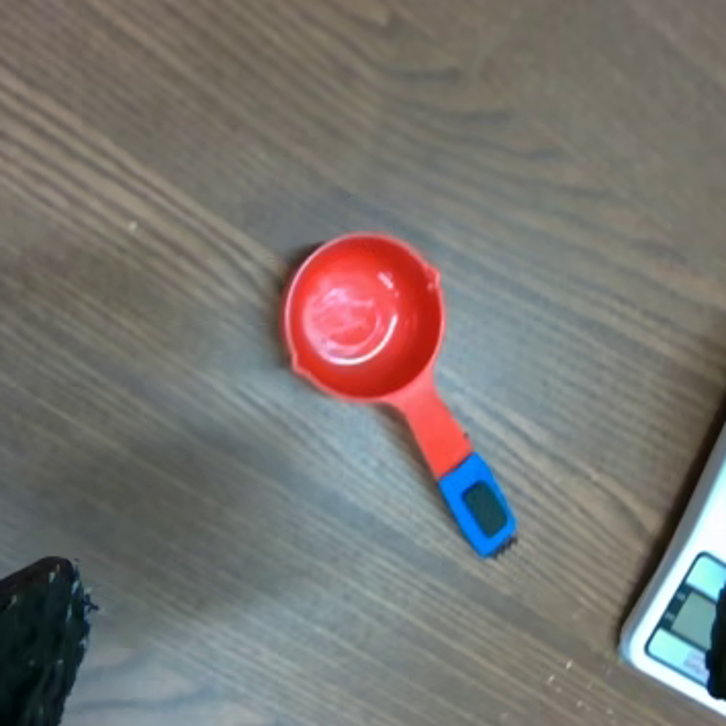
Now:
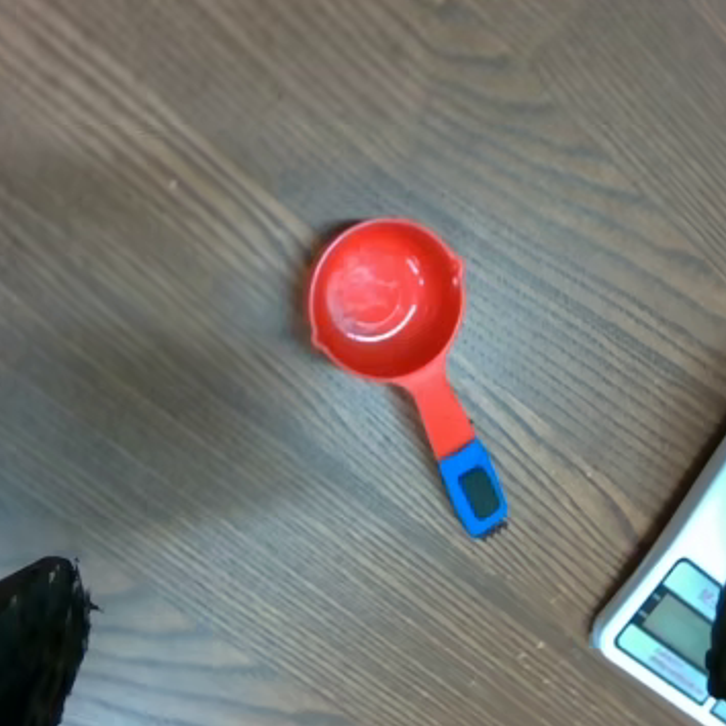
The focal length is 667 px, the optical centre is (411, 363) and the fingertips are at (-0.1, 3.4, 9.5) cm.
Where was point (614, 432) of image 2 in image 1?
[613, 431]
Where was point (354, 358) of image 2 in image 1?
[339, 382]
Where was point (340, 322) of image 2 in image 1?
[320, 347]
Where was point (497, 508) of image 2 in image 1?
[505, 523]
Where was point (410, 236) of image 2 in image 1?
[380, 250]
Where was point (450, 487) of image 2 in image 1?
[454, 507]
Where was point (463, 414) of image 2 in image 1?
[457, 428]
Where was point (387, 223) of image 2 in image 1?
[356, 239]
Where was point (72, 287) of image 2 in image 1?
[35, 340]
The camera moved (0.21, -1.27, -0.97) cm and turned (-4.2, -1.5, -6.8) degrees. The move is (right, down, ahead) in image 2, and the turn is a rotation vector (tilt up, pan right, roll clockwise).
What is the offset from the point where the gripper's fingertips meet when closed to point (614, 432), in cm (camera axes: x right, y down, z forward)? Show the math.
Same point in image 1: (613, 431)
Lens distortion: small
Without the rotation = (613, 431) rotated by (4.2, 1.5, 6.8) degrees = (624, 407)
Shift in y = 407 - 432 = -25 px
Pixels from centre = 407 - 363 = 44 px
Depth = (focal length * move down - pixels from centre * move ahead) / shift = (667 * (-1.27) - 44 * (-0.97)) / (-25) = (-847.09 - (-42.68)) / (-25) = -804.41 / (-25) = 32.2 cm
Right of the camera = (x - centre x) * depth / focal length = (614 - 411) * 32.2 / 667 = 9.8 cm
Down from the camera = (y - centre y) * depth / focal length = (432 - 363) * 32.2 / 667 = 3.3 cm
From the fingertips = (right, down, depth) - fingertips = (9.8, 3.3, 32.2) - (-0.1, 3.4, 9.5) = (9.9, -0.1, 22.7) cm
Would closing now pinch that exact spot? no
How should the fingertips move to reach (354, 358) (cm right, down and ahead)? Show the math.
Same point in image 1: (339, 382)
Lens distortion: small
Without the rotation = (339, 382) rotated by (4.2, 1.5, 6.8) degrees = (358, 326)
Shift in y = 326 - 358 = -32 px
Pixels from centre = 326 - 363 = -37 px
Depth = (focal length * move down - pixels from centre * move ahead) / shift = (667 * (-1.27) - (-37) * (-0.97)) / (-32) = (-847.09 - 35.89) / (-32) = -882.98 / (-32) = 27.6 cm
Right of the camera = (x - centre x) * depth / focal length = (354 - 411) * 27.6 / 667 = -2.4 cm
Down from the camera = (y - centre y) * depth / focal length = (358 - 363) * 27.6 / 667 = -0.2 cm
From the fingertips = (right, down, depth) - fingertips = (-2.4, -0.2, 27.6) - (-0.1, 3.4, 9.5) = (-2.3, -3.6, 18.1) cm
Would closing now pinch that exact spot? no
